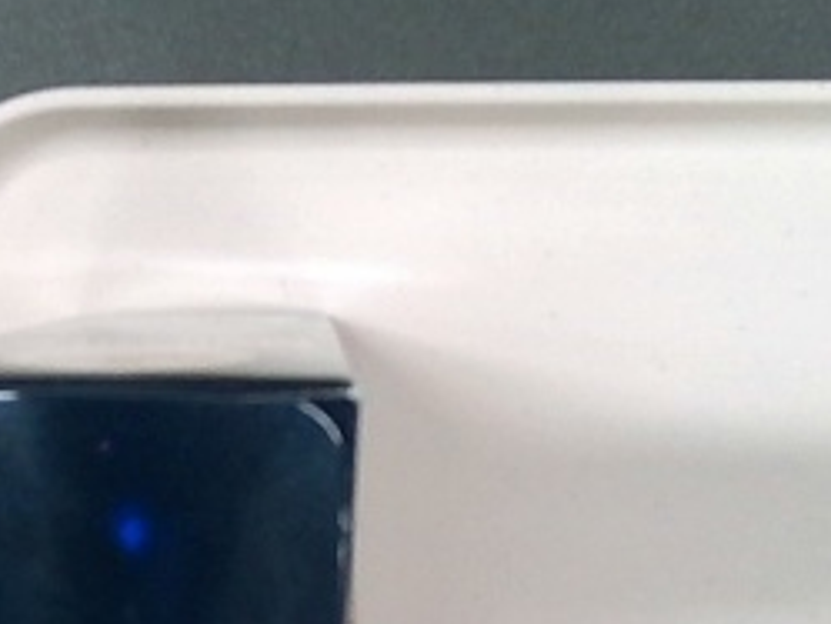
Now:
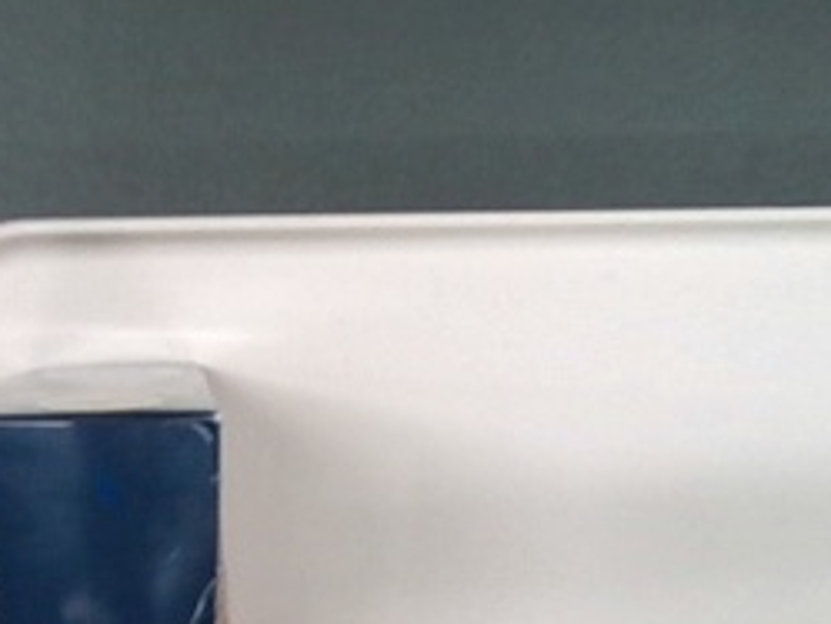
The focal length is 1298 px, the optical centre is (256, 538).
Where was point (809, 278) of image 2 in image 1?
out of view
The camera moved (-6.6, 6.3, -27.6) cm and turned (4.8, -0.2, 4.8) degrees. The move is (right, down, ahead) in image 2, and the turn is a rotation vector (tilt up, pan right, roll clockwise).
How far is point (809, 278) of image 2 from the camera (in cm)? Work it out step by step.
Match in image 1: out of view, so can't triangulate
Depth: about 29.9 cm
